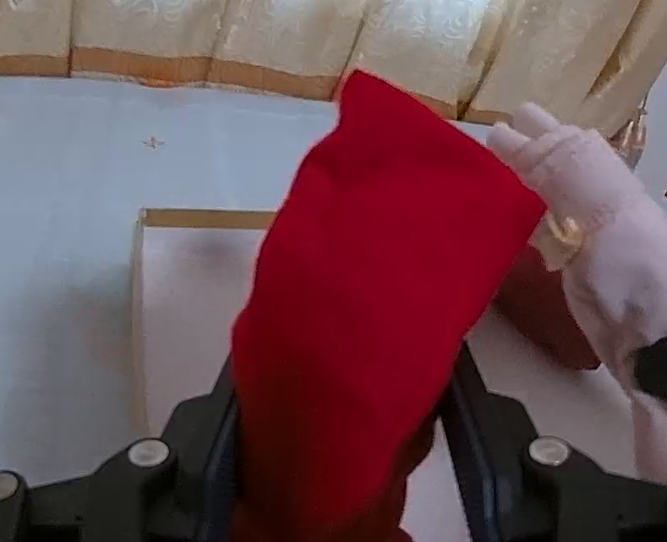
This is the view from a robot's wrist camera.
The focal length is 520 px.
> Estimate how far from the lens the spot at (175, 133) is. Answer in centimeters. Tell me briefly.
The spot at (175, 133) appears at a camera distance of 43.8 centimeters.
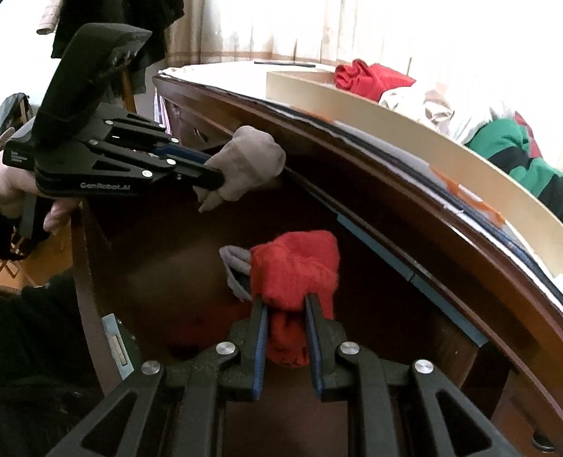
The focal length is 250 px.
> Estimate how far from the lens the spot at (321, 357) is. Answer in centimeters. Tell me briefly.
The spot at (321, 357) appears at a camera distance of 7.4 centimeters.
